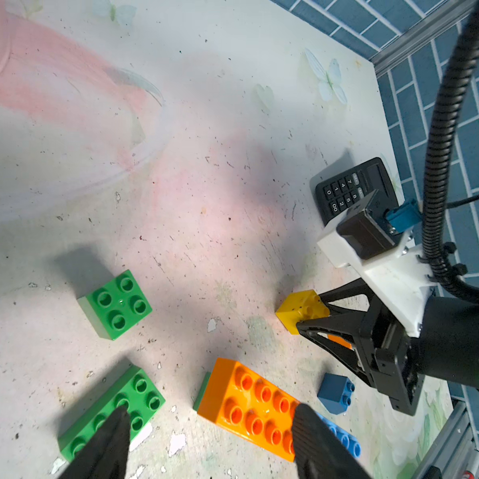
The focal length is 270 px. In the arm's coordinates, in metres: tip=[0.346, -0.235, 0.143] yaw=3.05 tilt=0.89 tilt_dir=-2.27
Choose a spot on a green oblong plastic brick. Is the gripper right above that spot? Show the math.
Green oblong plastic brick: pixel (117, 398)
Spot straight below the gripper: (110, 364)
Error right in the image ~ 0.002 m
Error up in the image ~ -0.018 m
Image right, in the arm's axes = (cos(yaw), sin(yaw)) = (cos(3.05), sin(3.05)) = (-0.996, 0.091)
Image up, in the arm's axes = (-sin(yaw), cos(yaw)) = (-0.091, -0.996)
Move = error right * image right + error up * image up = 0.002 * (-0.996, 0.091) + (-0.018) * (-0.091, -0.996) = (0.000, 0.018) m
New position = tip + move = (0.346, -0.235) + (0.000, 0.018) = (0.346, -0.217) m
Length of the move = sqrt(0.000**2 + 0.018**2) = 0.018 m
Lined up (within 0.02 m)? 0.018 < 0.02, so yes
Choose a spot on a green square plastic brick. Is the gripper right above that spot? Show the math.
Green square plastic brick: pixel (117, 305)
Spot straight below the gripper: (110, 364)
Error right in the image ~ -0.010 m, after correcting for the viewing angle (in raw pixels, the point is right of the landing spot)
Error up in the image ~ 0.038 m
Image right, in the arm's axes = (cos(yaw), sin(yaw)) = (cos(3.05), sin(3.05)) = (-0.996, 0.091)
Image up, in the arm's axes = (-sin(yaw), cos(yaw)) = (-0.091, -0.996)
Move = error right * image right + error up * image up = -0.010 * (-0.996, 0.091) + 0.038 * (-0.091, -0.996) = (0.007, -0.039) m
New position = tip + move = (0.346, -0.235) + (0.007, -0.039) = (0.353, -0.274) m
Length of the move = sqrt(0.007**2 + (-0.039)**2) = 0.040 m
Lined up (within 0.02 m)? 0.040 >= 0.02, so no
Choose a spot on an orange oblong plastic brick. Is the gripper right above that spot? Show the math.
Orange oblong plastic brick: pixel (248, 405)
Spot straight below the gripper: (110, 364)
Error right in the image ~ 0.047 m
Error up in the image ~ -0.013 m
Image right, in the arm's axes = (cos(yaw), sin(yaw)) = (cos(3.05), sin(3.05)) = (-0.996, 0.091)
Image up, in the arm's axes = (-sin(yaw), cos(yaw)) = (-0.091, -0.996)
Move = error right * image right + error up * image up = 0.047 * (-0.996, 0.091) + (-0.013) * (-0.091, -0.996) = (-0.046, 0.017) m
New position = tip + move = (0.346, -0.235) + (-0.046, 0.017) = (0.300, -0.218) m
Length of the move = sqrt((-0.046)**2 + 0.017**2) = 0.049 m
Lined up (within 0.02 m)? 0.049 >= 0.02, so no
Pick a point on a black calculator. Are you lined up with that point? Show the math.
Black calculator: pixel (351, 187)
Spot straight below the gripper: (110, 364)
Error right in the image ~ 0.322 m
Error up in the image ~ 0.210 m
Image right, in the arm's axes = (cos(yaw), sin(yaw)) = (cos(3.05), sin(3.05)) = (-0.996, 0.091)
Image up, in the arm's axes = (-sin(yaw), cos(yaw)) = (-0.091, -0.996)
Move = error right * image right + error up * image up = 0.322 * (-0.996, 0.091) + 0.210 * (-0.091, -0.996) = (-0.340, -0.180) m
New position = tip + move = (0.346, -0.235) + (-0.340, -0.180) = (0.006, -0.415) m
Length of the move = sqrt((-0.340)**2 + (-0.180)**2) = 0.385 m
Lined up (within 0.02 m)? 0.385 >= 0.02, so no
